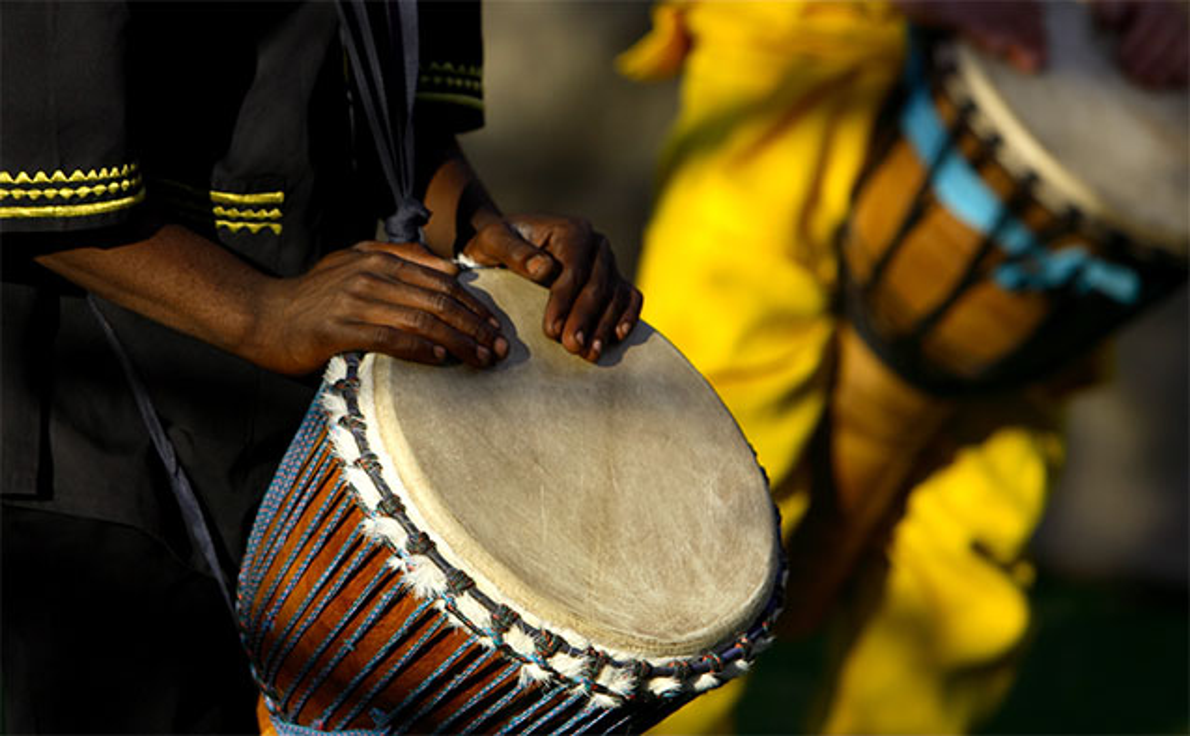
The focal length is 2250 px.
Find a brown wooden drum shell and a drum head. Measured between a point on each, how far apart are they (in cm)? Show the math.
Brown wooden drum shell: pixel (957, 266), depth ≈ 228.6 cm
Drum head: pixel (585, 482), depth ≈ 151.6 cm
Difference across the image ≈ 41.6 cm
Depth difference = 228.6 - 151.6 = 77.0 cm
Straight-line distance = sqrt(difference across the image^2 + depth difference^2) = sqrt(41.6^2 + 77.0^2) = 87.5 cm
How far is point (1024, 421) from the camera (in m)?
2.483
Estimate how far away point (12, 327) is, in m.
1.641
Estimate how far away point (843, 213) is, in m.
2.308
